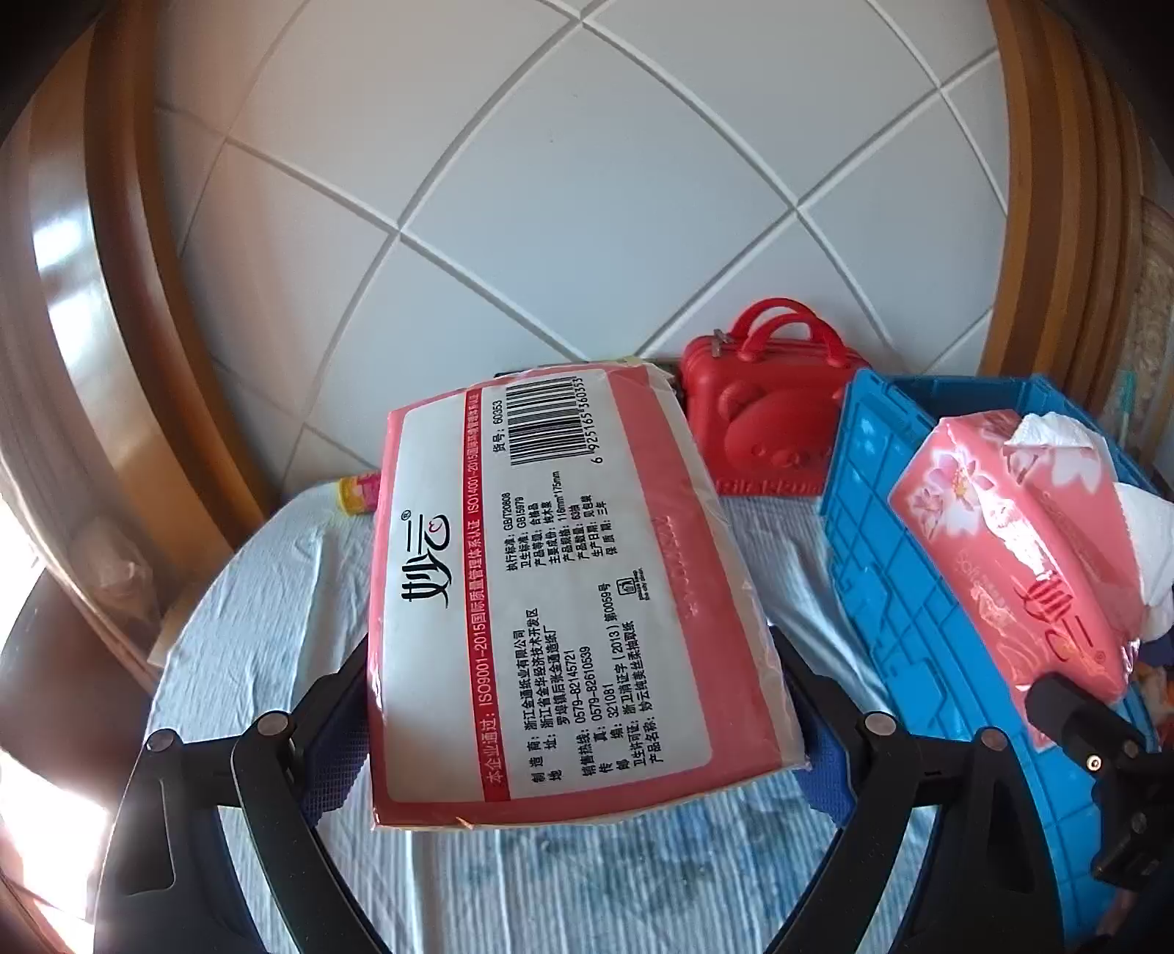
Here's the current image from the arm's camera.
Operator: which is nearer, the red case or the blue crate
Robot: blue crate
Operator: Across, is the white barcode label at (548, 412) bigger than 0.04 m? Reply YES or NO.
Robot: NO.
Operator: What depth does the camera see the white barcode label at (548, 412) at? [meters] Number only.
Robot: 0.11
